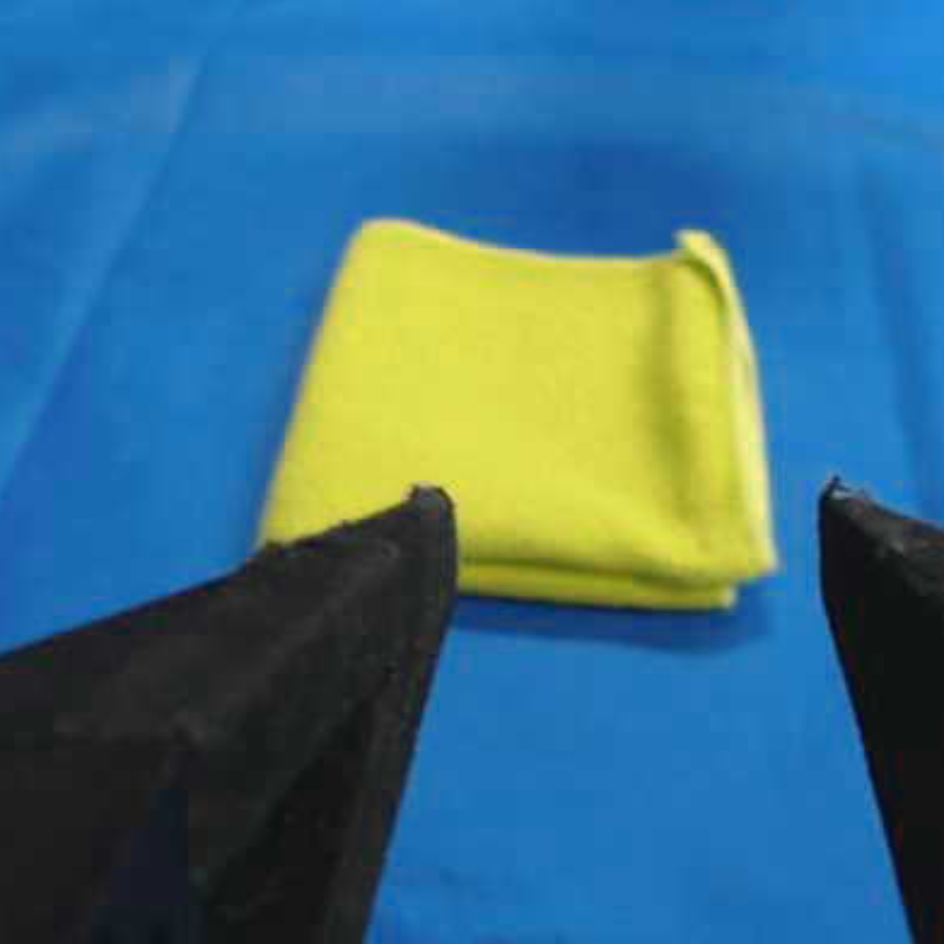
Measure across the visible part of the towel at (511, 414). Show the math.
Real size ≈ 14.6 cm
Opposite edges: (292, 407), (765, 423)
Size in the image = √((765 - 292)² + (423 - 407)²) = 473 px
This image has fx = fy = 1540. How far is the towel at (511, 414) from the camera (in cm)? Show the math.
Distance = focal length · real size / size in the image = 1540 · 14.6 / 473 = 47.5 cm
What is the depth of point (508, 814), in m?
0.399
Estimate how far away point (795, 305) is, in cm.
56.4
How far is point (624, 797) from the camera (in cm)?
40.5
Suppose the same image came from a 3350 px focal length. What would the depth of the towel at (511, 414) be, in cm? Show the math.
Distance = focal length · real size / size in the image = 3350 · 14.6 / 473 = 103.4 cm
